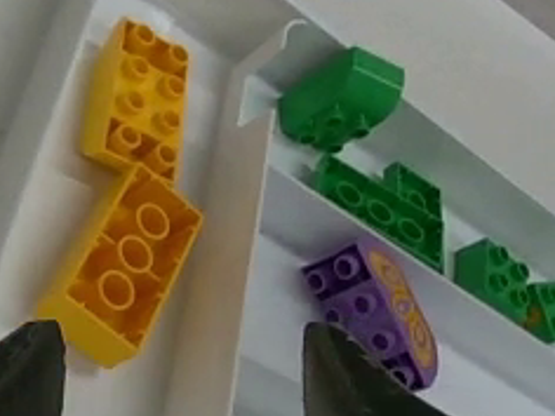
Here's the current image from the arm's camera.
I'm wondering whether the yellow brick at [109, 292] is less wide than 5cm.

Yes.

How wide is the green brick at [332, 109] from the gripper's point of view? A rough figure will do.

4cm.

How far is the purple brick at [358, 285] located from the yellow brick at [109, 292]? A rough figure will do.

11cm.

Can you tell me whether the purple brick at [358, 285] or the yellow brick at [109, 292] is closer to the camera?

The yellow brick.

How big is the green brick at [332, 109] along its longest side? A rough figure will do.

5cm.

